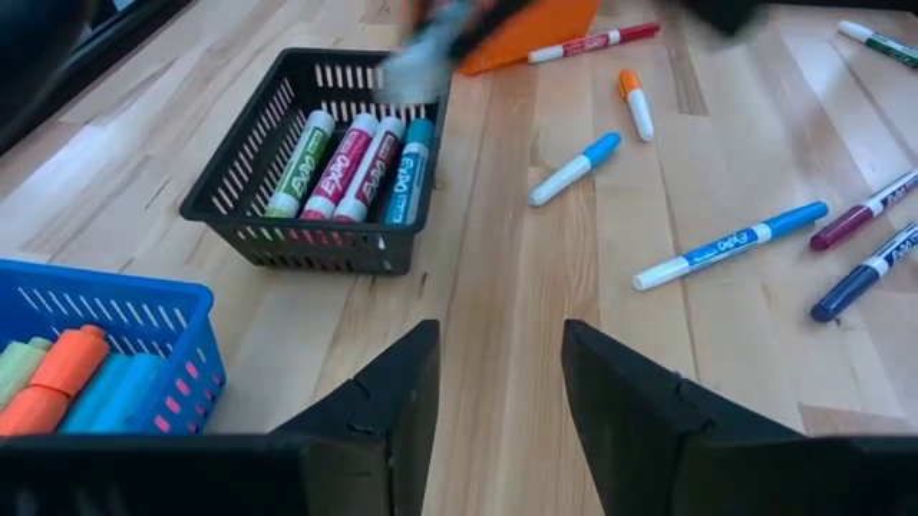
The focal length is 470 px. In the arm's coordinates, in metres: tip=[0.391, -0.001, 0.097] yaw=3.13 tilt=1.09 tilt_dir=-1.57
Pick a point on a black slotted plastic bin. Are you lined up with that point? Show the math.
Black slotted plastic bin: pixel (320, 79)
Going straight down, the gripper lands at: (499, 484)
Error right in the picture ≈ -0.106 m
Error up in the picture ≈ 0.239 m
Picture right, in the arm's axes = (cos(yaw), sin(yaw)) = (cos(3.13), sin(3.13)) = (-1.000, 0.012)
Picture up, in the arm's axes = (-sin(yaw), cos(yaw)) = (-0.012, -1.000)
Move = error right × picture right + error up × picture up = -0.106 × (-1.000, 0.012) + 0.239 × (-0.012, -1.000) = (0.103, -0.240) m
Goal = tip + move = (0.391, -0.001) + (0.103, -0.240) = (0.494, -0.241) m
Length of the move = √(0.103² + (-0.240)²) = 0.261 m
Lined up (within 0.02 m)? 0.261 ≥ 0.02, so no
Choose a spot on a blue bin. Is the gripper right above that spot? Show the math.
Blue bin: pixel (148, 310)
Going straight down, the gripper lands at: (499, 484)
Error right in the picture ≈ -0.141 m
Error up in the picture ≈ 0.053 m
Picture right, in the arm's axes = (cos(yaw), sin(yaw)) = (cos(3.13), sin(3.13)) = (-1.000, 0.012)
Picture up, in the arm's axes = (-sin(yaw), cos(yaw)) = (-0.012, -1.000)
Move = error right × picture right + error up × picture up = -0.141 × (-1.000, 0.012) + 0.053 × (-0.012, -1.000) = (0.140, -0.055) m
Goal = tip + move = (0.391, -0.001) + (0.140, -0.055) = (0.531, -0.056) m
Length of the move = √(0.140² + (-0.055)²) = 0.150 m
Lined up (within 0.02 m)? 0.150 ≥ 0.02, so no
